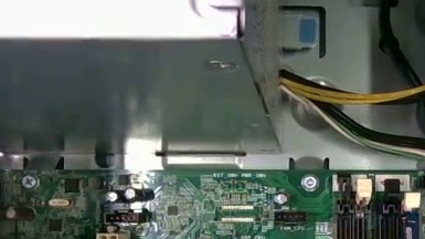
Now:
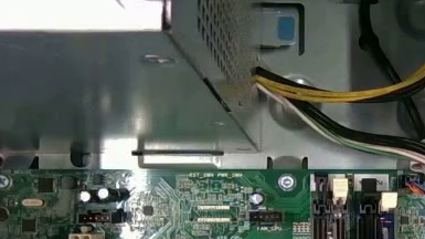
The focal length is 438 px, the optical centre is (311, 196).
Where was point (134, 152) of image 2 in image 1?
[157, 152]
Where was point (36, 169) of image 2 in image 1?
[62, 170]
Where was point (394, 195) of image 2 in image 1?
[417, 195]
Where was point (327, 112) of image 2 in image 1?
[349, 113]
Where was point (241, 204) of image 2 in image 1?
[264, 204]
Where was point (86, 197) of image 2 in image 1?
[113, 197]
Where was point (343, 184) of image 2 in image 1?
[367, 184]
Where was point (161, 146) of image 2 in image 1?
[185, 147]
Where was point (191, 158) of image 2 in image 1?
[214, 159]
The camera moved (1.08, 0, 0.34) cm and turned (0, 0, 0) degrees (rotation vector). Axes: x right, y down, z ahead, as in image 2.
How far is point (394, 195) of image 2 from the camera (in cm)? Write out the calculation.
Match in image 1: (417, 195)
Lens distortion: small
Corrected for the turn = (417, 195) rotated by (0, 0, 0) degrees = (417, 195)
Shift in x = 417 - 394 = 23 px
Pixels from centre = 417 - 311 = 106 px
Depth = (focal length * move right - pixels from centre * move ahead) / shift = (438 * 1.08 - 106 * 0.34) / 23 = (473.04 - 36.04) / 23 = 437 / 23 = 19.0 cm
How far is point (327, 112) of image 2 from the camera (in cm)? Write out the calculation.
Match in image 1: (349, 113)
Lens distortion: small
Corrected for the turn = (349, 113) rotated by (0, 0, 0) degrees = (349, 113)
Shift in x = 349 - 327 = 22 px
Pixels from centre = 349 - 311 = 38 px
Depth = (focal length * move right - pixels from centre * move ahead) / shift = (438 * 1.08 - 38 * 0.34) / 22 = (473.04 - 12.92) / 22 = 460.12 / 22 = 20.9 cm
